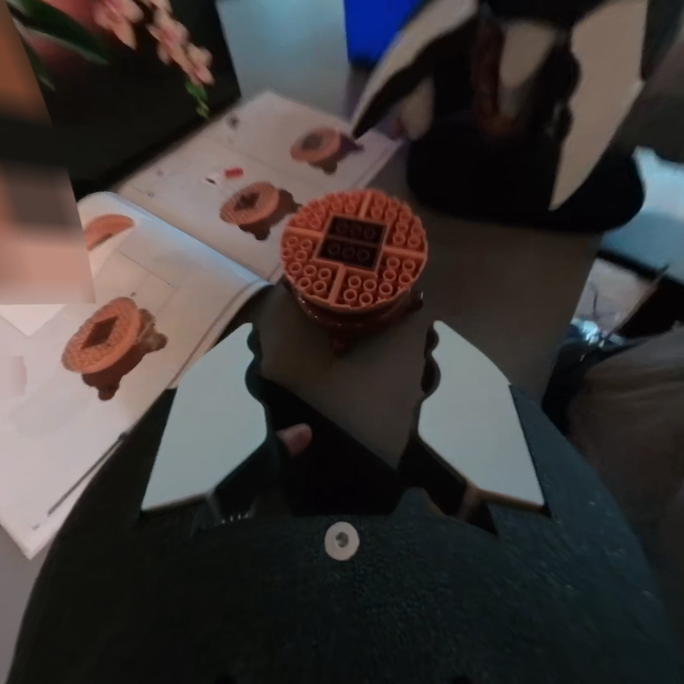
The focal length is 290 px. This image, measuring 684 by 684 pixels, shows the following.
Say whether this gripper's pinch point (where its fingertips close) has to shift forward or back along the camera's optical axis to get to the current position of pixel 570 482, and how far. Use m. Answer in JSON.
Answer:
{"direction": "back", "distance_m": 0.082}

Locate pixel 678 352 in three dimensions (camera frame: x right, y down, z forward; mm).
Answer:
(192, 6, 163)

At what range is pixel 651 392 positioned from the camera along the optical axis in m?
0.158

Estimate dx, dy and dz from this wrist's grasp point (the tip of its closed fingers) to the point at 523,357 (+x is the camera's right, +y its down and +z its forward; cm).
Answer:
(11.7, 1.9, 4.0)

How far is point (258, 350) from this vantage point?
122mm

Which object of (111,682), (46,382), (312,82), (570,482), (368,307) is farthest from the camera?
(312,82)

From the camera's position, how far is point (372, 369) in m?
0.183

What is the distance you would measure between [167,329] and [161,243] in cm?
7.3

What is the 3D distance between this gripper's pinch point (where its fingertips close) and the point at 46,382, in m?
0.194

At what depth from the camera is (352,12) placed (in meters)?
0.293

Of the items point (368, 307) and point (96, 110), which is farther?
point (96, 110)

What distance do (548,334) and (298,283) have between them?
0.167 m

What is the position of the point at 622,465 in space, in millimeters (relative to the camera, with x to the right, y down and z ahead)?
(146, 64, 149)

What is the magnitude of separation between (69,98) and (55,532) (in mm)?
283

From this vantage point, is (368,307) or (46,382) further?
(46,382)

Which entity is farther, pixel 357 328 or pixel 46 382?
pixel 46 382

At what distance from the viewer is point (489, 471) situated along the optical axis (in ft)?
0.212

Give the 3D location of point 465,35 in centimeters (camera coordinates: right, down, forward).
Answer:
(6.7, -16.6, 15.5)

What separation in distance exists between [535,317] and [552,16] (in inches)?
6.30

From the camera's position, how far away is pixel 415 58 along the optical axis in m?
0.157

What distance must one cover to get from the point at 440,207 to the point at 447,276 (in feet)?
0.224

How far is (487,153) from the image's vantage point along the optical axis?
23.9 cm

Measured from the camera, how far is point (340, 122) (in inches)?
11.46

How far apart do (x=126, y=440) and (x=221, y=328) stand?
0.393ft

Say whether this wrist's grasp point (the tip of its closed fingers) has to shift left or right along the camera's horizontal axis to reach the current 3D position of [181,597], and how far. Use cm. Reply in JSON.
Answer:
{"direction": "left", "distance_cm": 2.5}

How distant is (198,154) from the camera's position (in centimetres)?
27.2

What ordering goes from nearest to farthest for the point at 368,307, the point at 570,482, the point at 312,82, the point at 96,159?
the point at 570,482 → the point at 368,307 → the point at 96,159 → the point at 312,82
